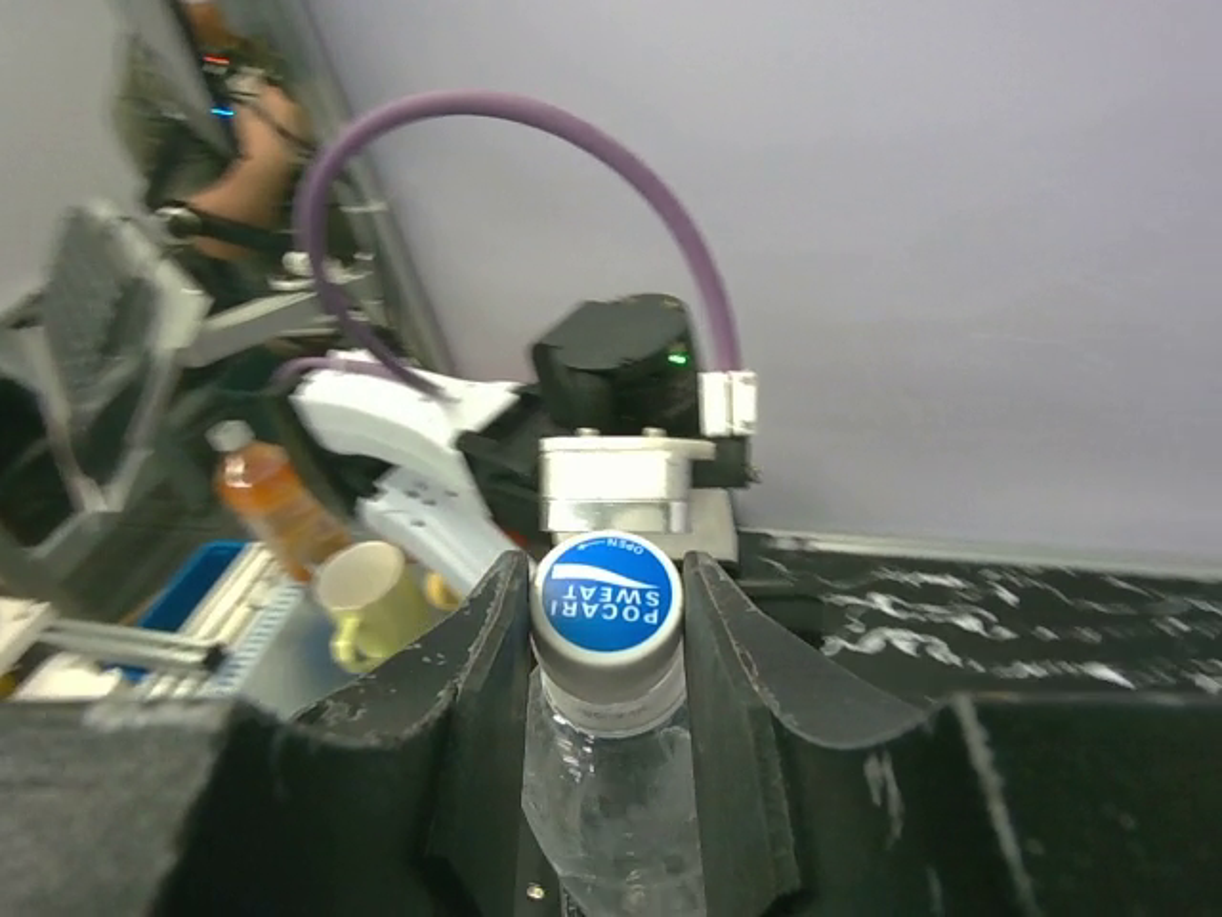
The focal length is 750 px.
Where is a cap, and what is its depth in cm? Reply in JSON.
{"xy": [608, 591], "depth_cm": 12.7}
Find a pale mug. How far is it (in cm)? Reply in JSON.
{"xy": [367, 591], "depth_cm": 70.0}
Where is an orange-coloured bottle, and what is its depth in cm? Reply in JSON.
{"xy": [260, 486], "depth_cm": 78.1}
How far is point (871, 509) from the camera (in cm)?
79.6
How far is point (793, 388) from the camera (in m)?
0.72
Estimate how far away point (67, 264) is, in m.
0.74
